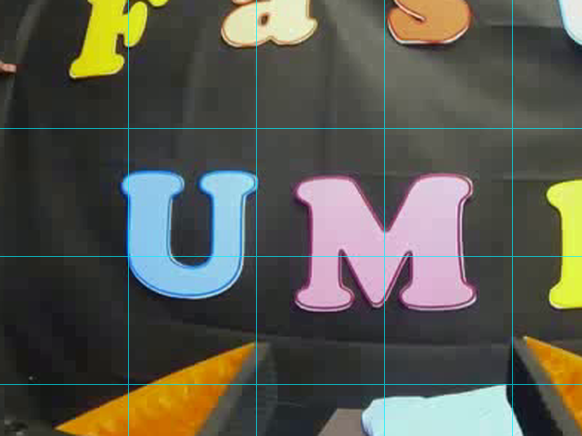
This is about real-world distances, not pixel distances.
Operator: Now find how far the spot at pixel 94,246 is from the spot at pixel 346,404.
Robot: 666 mm.
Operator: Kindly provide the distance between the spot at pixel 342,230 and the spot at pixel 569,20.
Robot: 731 mm.
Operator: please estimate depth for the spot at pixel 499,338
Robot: 836 mm.
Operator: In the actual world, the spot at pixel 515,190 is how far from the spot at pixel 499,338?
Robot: 334 mm.
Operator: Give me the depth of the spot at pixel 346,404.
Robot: 892 mm.
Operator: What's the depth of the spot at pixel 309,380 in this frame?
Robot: 915 mm.
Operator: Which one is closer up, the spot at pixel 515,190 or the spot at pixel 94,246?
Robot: The spot at pixel 515,190.
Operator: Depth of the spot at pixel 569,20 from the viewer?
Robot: 855 mm.
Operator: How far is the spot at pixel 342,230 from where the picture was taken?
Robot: 937 mm.
